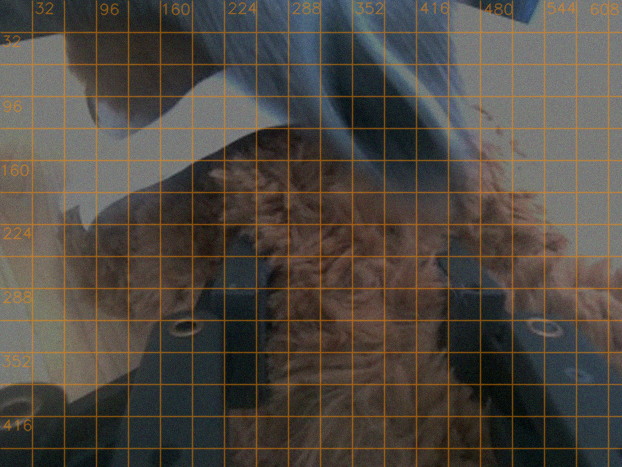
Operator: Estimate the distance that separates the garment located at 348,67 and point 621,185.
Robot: about 24.7 cm
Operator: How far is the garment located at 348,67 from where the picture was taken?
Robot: about 8.5 cm
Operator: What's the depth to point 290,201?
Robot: about 8.8 cm
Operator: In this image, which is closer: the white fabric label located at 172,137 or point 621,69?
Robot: the white fabric label located at 172,137
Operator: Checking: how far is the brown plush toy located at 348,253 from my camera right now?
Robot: about 8.5 cm
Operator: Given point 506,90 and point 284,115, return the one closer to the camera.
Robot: point 284,115
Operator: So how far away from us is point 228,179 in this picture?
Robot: about 9.2 cm
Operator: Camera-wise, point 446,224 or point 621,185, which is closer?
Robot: point 446,224
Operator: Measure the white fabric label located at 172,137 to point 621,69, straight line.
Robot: about 43.6 cm
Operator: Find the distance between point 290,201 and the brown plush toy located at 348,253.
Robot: about 1.6 cm
